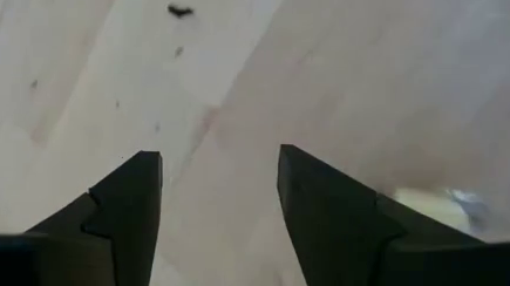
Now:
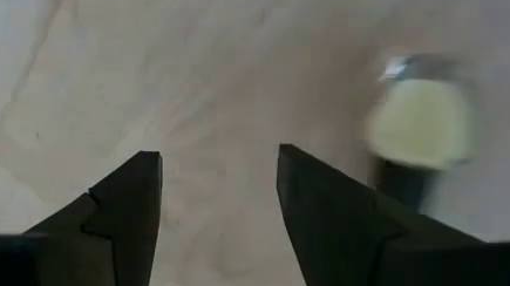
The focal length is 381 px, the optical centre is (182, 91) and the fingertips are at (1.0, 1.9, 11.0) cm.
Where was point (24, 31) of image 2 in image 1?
[179, 143]
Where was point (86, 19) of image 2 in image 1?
[226, 136]
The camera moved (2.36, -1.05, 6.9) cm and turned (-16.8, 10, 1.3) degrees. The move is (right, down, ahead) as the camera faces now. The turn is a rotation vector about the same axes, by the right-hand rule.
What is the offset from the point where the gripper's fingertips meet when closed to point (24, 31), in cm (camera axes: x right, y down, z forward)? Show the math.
Match in image 1: (179, 143)
Lens distortion: small
With the camera's turn undone = (179, 143) rotated by (16.8, -10, -1.3) degrees = (111, 31)
Disparity in x = 111 - 24 = 87 px
Pixels from centre = 111 - 182 = -71 px
Depth = (focal length * move right - pixels from centre * move ahead) / disparity = (381 * 2.36 - (-71) * 6.9) / 87 = (899.16 - (-489.9)) / 87 = 1389.06 / 87 = 16.0 cm
Right of the camera = (x - centre x) * depth / focal length = (24 - 182) * 16.0 / 381 = -6.6 cm
Down from the camera = (y - centre y) * depth / focal length = (31 - 91) * 16.0 / 381 = -2.5 cm
From the fingertips = (right, down, depth) - fingertips = (-6.6, -2.5, 16.0) - (1.0, 1.9, 11.0) = (-7.6, -4.4, 5.0) cm
Between the fingers? no
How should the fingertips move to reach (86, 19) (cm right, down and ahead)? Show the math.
Match in image 1: (226, 136)
Lens distortion: small
With the camera's turn undone = (226, 136) rotated by (16.8, -10, -1.3) degrees = (159, 23)
Disparity in x = 159 - 86 = 73 px
Pixels from centre = 159 - 182 = -23 px
Depth = (focal length * move right - pixels from centre * move ahead) / disparity = (381 * 2.36 - (-23) * 6.9) / 73 = (899.16 - (-158.7)) / 73 = 1057.86 / 73 = 14.5 cm
Right of the camera = (x - centre x) * depth / focal length = (86 - 182) * 14.5 / 381 = -3.7 cm
Down from the camera = (y - centre y) * depth / focal length = (19 - 91) * 14.5 / 381 = -2.7 cm
From the fingertips = (right, down, depth) - fingertips = (-3.7, -2.7, 14.5) - (1.0, 1.9, 11.0) = (-4.7, -4.6, 3.5) cm
Between the fingers? no
